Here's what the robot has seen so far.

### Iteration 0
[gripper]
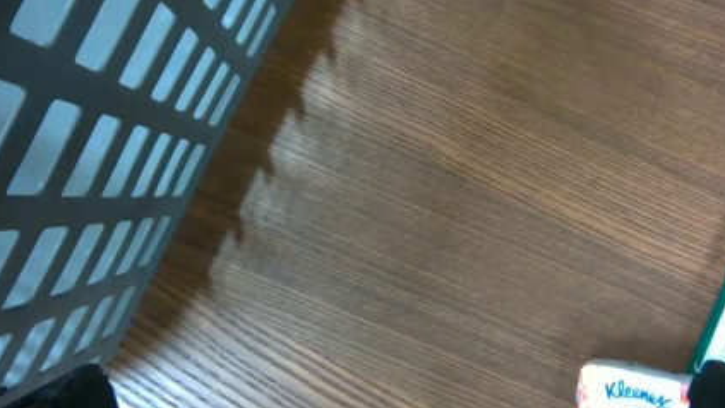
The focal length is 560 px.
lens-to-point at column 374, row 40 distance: 31 centimeters
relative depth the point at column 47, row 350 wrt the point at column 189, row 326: -9 centimeters
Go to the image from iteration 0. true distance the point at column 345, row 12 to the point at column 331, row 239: 13 centimeters

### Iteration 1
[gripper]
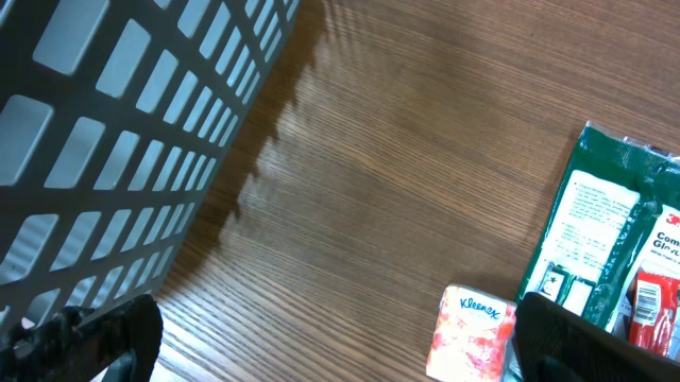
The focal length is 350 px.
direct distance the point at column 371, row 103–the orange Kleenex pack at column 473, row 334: 21 centimeters
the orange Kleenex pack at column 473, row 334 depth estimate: 26 centimeters
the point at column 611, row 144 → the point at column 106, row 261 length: 38 centimeters

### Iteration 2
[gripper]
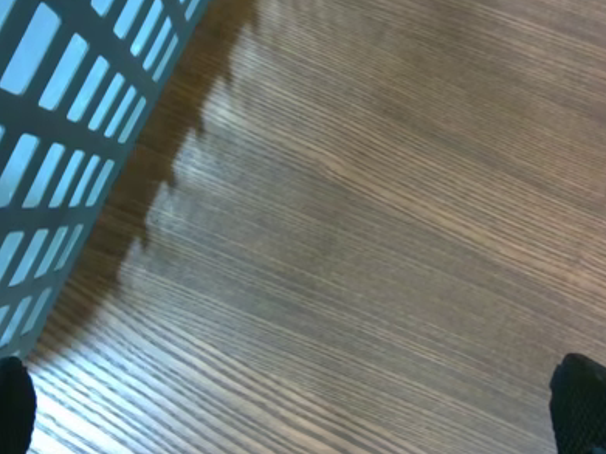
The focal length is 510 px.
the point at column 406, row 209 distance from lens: 30 centimeters
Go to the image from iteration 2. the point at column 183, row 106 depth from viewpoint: 30 centimeters
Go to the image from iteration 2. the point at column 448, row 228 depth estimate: 30 centimeters
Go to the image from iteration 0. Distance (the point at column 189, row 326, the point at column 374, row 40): 19 centimeters
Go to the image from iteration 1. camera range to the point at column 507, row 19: 31 centimeters
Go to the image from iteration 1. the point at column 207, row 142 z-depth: 25 centimeters
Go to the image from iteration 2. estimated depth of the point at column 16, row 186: 17 centimeters
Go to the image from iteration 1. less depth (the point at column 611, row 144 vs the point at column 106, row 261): the point at column 106, row 261
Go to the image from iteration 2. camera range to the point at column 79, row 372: 30 centimeters
